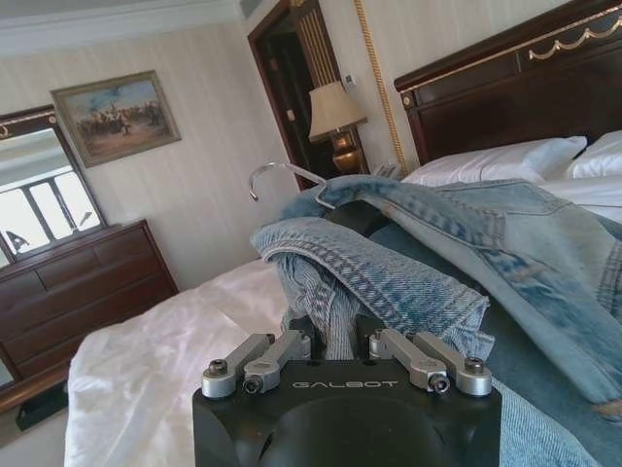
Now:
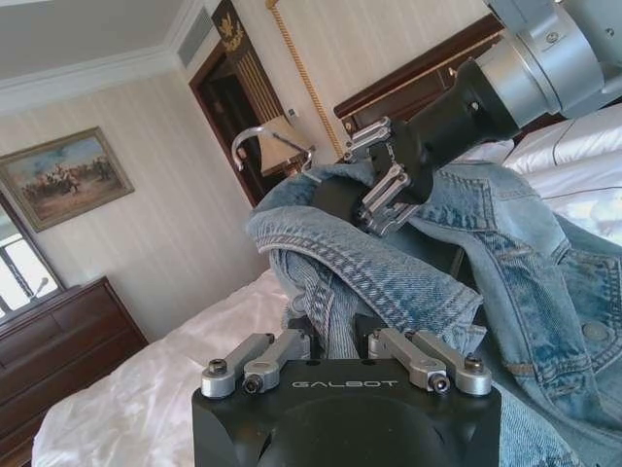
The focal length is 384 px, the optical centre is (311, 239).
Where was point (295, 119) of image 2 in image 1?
[352, 86]
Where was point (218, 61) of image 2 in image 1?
[280, 16]
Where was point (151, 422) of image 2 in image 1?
[181, 367]
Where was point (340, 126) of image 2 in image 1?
[398, 100]
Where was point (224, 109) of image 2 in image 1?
[279, 67]
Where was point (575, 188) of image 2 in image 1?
out of view
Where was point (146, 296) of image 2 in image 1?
[180, 244]
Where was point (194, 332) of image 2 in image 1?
[227, 287]
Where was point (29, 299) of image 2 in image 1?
[72, 230]
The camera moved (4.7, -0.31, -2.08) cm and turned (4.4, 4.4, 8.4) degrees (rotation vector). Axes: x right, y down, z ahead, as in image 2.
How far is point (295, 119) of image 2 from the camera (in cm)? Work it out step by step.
Same point in image 1: (352, 86)
Lens distortion: small
Without the rotation = (352, 86) rotated by (-4.4, -4.4, -8.4) degrees = (302, 117)
Shift in x = 302 - 295 = 7 px, too small to triangulate
Estimated depth ≈ 277.9 cm
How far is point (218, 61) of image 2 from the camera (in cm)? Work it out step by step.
Same point in image 1: (280, 16)
Lens distortion: small
Without the rotation = (280, 16) rotated by (-4.4, -4.4, -8.4) degrees = (223, 60)
Shift in x = 223 - 218 = 5 px, too small to triangulate
Estimated depth ≈ 322.2 cm
